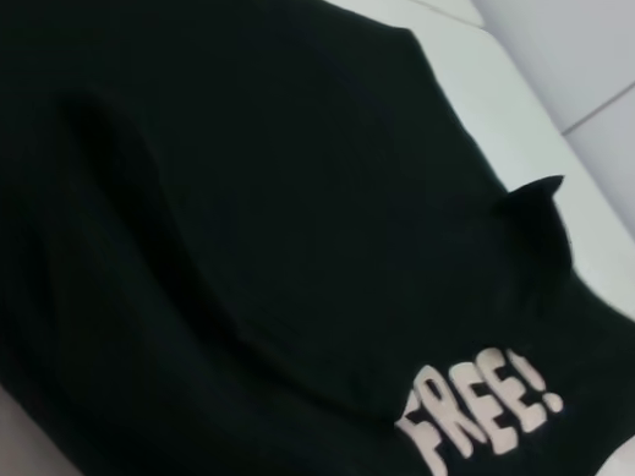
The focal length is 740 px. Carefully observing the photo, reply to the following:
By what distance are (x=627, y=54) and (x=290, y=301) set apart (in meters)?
0.709

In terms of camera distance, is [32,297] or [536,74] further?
[536,74]

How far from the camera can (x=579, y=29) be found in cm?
91.6

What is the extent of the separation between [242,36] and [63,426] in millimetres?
281

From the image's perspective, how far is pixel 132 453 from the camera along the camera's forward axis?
0.766ft

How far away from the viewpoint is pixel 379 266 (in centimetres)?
41.0

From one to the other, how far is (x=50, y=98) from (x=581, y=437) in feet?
1.153

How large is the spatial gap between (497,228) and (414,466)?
0.837 feet

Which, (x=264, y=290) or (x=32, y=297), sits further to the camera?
(x=264, y=290)

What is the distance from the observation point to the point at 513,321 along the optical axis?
1.576 feet

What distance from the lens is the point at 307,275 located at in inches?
14.16

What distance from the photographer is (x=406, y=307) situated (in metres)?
0.405

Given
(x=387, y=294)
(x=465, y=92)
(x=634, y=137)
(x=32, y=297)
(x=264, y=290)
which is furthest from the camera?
(x=634, y=137)

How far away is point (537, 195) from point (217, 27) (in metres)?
0.272

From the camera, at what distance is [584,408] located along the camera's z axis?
0.472 metres

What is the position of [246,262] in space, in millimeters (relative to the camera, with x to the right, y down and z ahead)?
(-32, 11, 334)

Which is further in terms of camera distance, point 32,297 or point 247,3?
point 247,3

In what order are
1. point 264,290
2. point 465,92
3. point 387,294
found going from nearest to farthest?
1. point 264,290
2. point 387,294
3. point 465,92

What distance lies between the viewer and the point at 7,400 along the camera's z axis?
22.3 centimetres

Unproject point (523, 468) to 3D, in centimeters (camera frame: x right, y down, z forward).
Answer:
(10.7, 12.0, 39.0)

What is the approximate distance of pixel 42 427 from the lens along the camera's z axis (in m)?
0.228

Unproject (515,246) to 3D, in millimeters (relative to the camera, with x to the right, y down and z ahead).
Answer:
(144, 6, 547)

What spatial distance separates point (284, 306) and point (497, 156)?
0.421m
